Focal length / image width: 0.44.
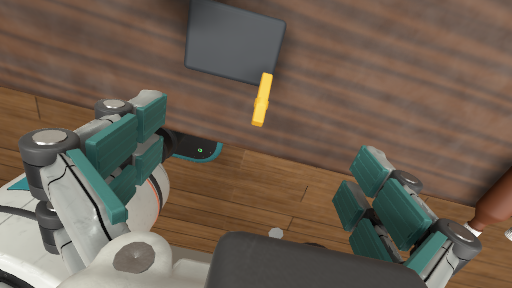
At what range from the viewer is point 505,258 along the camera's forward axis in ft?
5.57

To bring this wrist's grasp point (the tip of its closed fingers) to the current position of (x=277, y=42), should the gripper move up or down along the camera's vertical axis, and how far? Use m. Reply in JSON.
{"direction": "up", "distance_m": 0.152}

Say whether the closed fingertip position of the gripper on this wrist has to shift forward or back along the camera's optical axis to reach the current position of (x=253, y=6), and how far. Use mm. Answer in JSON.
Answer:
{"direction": "forward", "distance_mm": 203}

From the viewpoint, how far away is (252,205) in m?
1.58

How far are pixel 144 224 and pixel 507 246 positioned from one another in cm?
237.6

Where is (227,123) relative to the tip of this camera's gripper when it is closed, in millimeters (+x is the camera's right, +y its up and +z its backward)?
(-57, 45, -297)

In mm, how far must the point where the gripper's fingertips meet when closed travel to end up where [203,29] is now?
259

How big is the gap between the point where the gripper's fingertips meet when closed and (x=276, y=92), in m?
0.28

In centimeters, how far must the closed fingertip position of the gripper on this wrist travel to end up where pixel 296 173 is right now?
132.2

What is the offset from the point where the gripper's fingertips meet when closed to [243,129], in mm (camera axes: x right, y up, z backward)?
(-26, 34, -302)

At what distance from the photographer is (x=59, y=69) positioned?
0.41 metres

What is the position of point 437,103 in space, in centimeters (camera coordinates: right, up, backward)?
(31.9, 7.1, -40.8)

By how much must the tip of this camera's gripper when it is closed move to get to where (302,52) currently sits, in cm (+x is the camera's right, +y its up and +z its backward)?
(7.5, 15.6, -23.0)

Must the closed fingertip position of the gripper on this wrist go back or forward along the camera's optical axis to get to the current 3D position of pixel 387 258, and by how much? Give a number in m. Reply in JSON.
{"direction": "back", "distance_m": 0.044}

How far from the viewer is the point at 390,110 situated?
418 mm

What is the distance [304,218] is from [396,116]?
131.8 cm

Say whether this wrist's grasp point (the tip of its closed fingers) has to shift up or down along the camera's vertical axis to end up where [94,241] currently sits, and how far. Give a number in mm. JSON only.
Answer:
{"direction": "down", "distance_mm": 17}

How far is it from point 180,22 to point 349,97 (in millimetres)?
309

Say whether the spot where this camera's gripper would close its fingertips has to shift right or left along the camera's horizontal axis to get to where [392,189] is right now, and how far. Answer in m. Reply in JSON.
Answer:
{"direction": "right", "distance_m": 0.063}

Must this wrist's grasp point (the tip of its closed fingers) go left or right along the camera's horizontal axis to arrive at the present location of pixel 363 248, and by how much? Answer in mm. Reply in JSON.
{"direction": "right", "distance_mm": 54}
